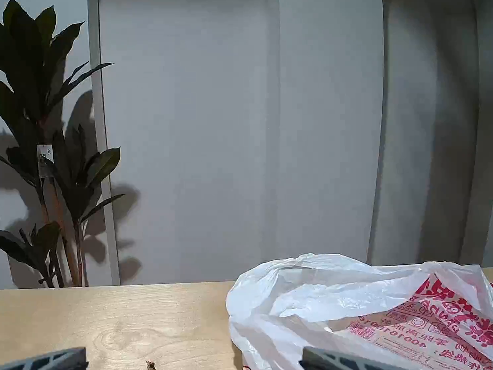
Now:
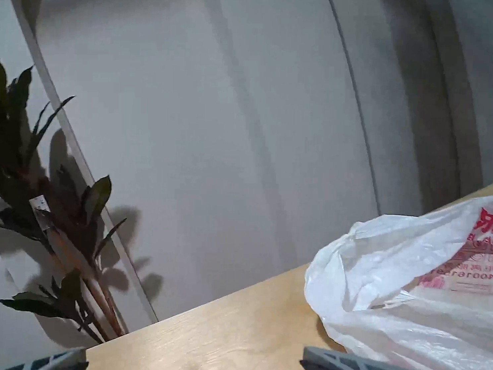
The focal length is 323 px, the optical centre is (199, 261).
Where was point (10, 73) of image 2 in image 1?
[60, 22]
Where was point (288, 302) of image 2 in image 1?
[221, 304]
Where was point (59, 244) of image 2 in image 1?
[52, 196]
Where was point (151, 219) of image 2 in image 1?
[147, 204]
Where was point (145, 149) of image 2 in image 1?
[165, 136]
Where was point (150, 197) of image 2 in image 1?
[154, 183]
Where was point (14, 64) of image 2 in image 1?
[66, 15]
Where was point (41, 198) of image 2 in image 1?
[48, 147]
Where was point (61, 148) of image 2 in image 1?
[85, 108]
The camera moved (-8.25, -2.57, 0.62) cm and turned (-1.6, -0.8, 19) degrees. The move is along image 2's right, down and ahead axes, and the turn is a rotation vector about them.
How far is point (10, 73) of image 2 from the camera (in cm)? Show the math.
Same point in image 1: (60, 22)
Lens distortion: too large to triangulate
Depth: about 117.9 cm
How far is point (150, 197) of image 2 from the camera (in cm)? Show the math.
Same point in image 1: (154, 183)
Lens distortion: small
With the camera's turn undone = (154, 183) rotated by (1.6, 0.8, -19) degrees = (134, 192)
Disparity in x = 134 - 150 = -16 px
Pixels from centre = 134 - 199 = -65 px
Depth = (focal length * move right - pixels from centre * move ahead) / disparity = (323 * (-8.25) - (-65) * 0.62) / (-16) = (-2664.75 - (-40.3)) / (-16) = -2624.45 / (-16) = 164.0 cm
